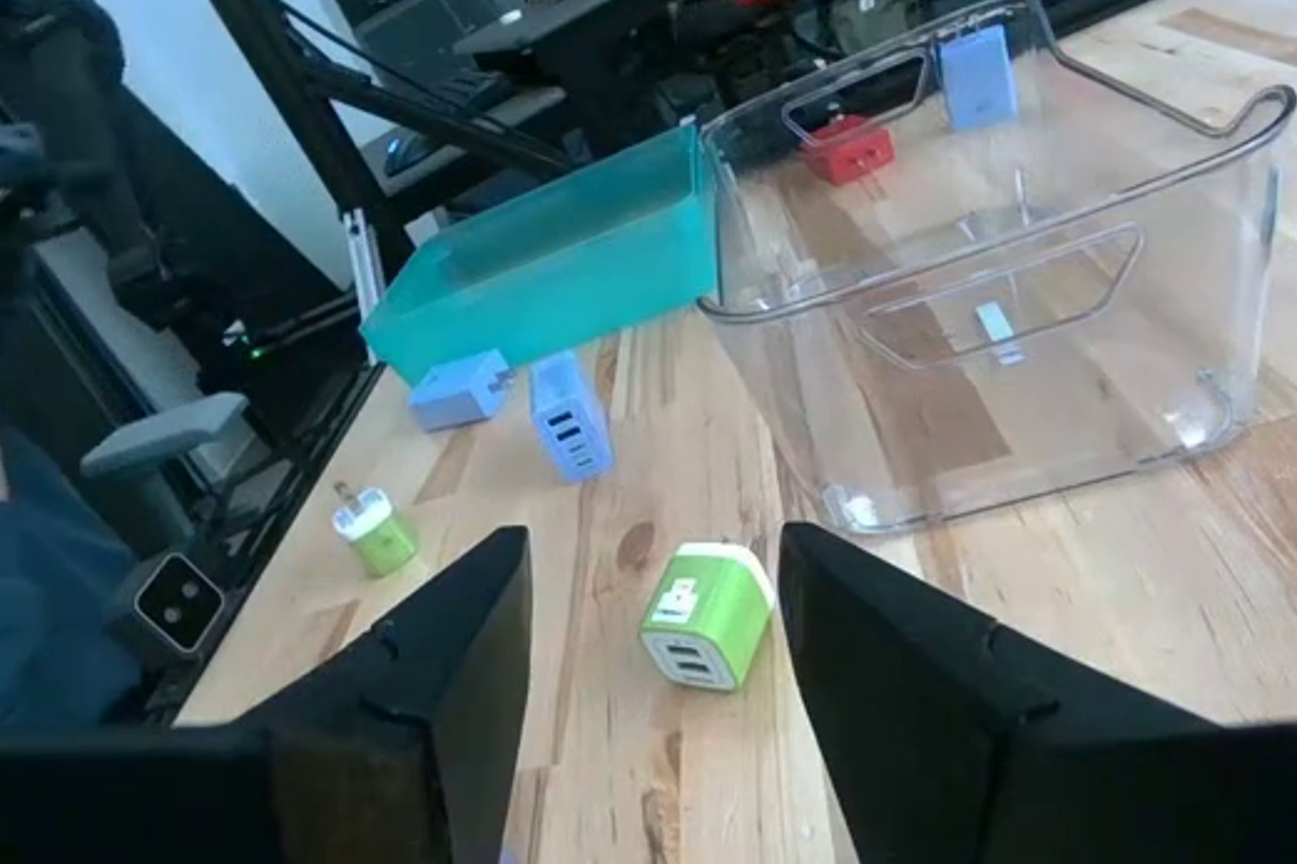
Prompt: Tell me how wide the green-and-white cube near (713,601) is. No need to be exact.
Response: Approximately 4 cm

Prompt: At what distance from the camera does the green-and-white cube near (713,601) appear? No need to be exact.
Response: Approximately 26 cm

